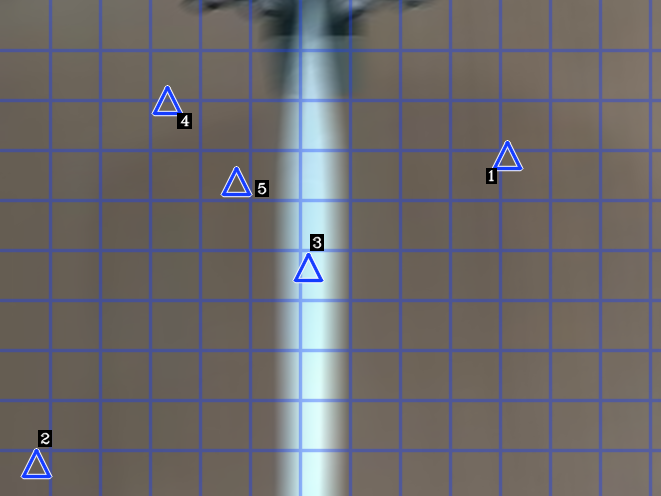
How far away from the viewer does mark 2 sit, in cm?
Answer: 58.9 centimetres
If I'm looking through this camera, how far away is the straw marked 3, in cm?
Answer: 17.3 centimetres
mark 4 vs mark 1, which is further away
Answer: mark 4
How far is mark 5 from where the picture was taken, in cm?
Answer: 45.3 centimetres
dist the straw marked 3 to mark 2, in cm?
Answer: 49.8 centimetres
